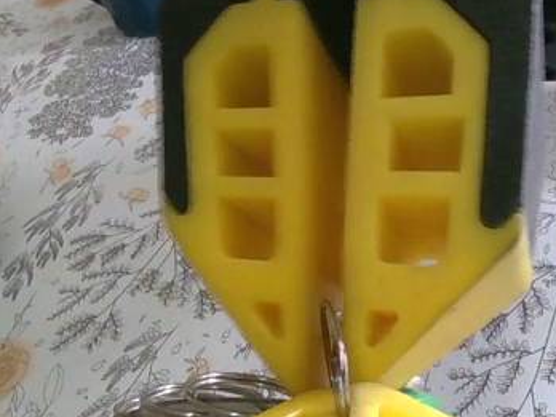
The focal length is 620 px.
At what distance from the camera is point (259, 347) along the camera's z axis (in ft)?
0.327

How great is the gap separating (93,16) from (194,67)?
19.66 inches

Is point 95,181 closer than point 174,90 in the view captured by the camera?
No

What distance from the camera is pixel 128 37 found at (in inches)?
20.42

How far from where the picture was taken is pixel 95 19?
21.74 inches

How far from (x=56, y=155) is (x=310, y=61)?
35.6 cm

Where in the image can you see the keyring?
[333, 358]

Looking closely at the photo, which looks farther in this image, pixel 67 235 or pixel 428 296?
pixel 67 235

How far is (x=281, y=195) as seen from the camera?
9.8 cm

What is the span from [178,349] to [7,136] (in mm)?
236

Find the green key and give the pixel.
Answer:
(416, 393)

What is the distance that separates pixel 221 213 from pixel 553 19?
0.252 ft

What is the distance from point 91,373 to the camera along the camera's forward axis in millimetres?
296

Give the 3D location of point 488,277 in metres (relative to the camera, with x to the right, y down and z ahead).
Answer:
(0.030, 0.010, 0.086)

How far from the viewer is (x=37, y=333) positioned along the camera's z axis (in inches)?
12.57

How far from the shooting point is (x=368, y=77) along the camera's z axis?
3.59 inches

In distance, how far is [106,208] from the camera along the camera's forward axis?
375mm

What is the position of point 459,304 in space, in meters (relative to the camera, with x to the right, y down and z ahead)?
(0.026, 0.014, 0.088)

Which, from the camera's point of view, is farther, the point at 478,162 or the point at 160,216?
the point at 160,216
